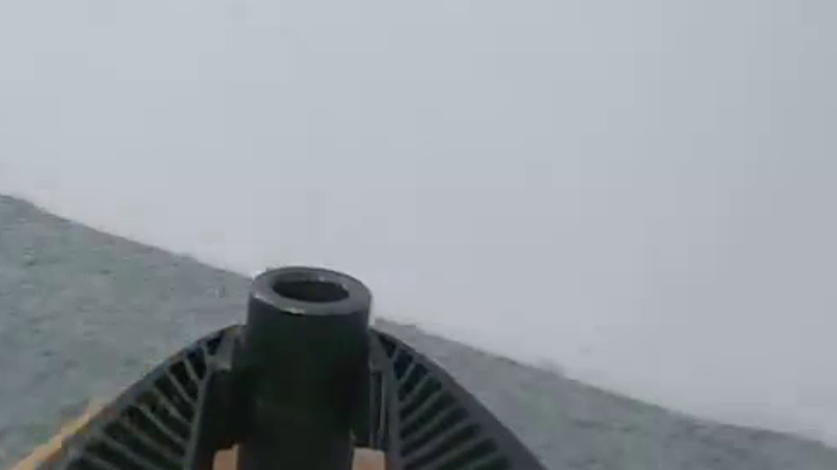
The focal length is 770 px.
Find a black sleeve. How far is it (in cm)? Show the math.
Position in the image: (302, 395)
Endpoints: (235, 393), (366, 396)
Size in the image = sqrt((366 - 235)**2 + (396 - 393)**2) = 131 px
Physical size ~ 1.9 cm
Depth = focal length * physical size / size in the image = 770 * 1.9 / 131 = 11.2 cm
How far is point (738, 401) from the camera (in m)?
0.349
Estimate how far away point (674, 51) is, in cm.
31.1
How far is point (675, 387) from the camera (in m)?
0.354
